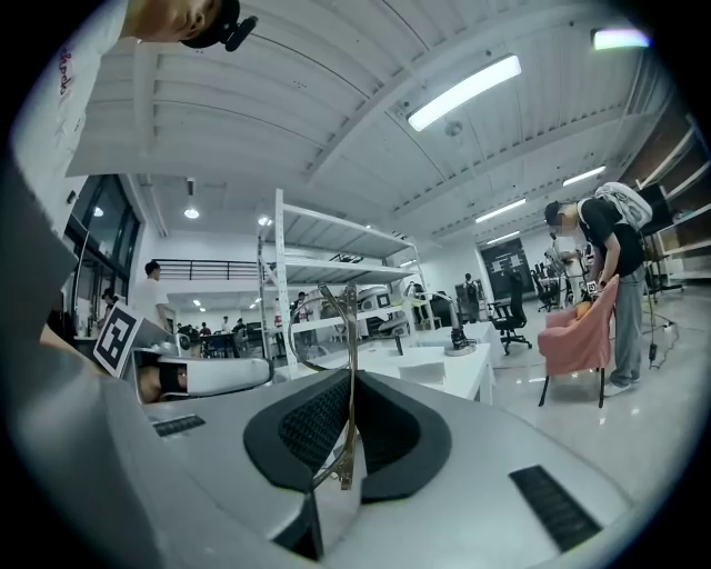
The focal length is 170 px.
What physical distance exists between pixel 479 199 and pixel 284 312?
4296mm

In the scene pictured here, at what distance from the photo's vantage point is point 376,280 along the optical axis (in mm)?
2219

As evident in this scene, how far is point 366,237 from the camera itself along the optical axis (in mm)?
1849

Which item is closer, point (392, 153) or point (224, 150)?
point (224, 150)

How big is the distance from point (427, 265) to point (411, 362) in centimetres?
537.4

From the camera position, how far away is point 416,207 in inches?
113.57

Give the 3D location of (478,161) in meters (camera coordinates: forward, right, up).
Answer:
(1.943, 1.931, 1.925)

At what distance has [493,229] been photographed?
169.29 inches

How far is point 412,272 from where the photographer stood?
2117 mm

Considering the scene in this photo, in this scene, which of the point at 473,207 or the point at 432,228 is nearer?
the point at 473,207

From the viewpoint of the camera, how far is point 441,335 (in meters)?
1.536

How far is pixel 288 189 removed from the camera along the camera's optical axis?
7.043ft

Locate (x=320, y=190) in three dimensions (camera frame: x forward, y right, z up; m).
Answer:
(2.327, -0.536, 1.413)

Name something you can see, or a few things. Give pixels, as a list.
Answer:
- glasses [350, 333]

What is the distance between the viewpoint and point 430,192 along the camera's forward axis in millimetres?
2637

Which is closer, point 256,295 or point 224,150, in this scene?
point 224,150

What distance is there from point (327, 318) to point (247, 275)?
6016mm

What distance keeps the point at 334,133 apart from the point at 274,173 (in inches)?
36.12
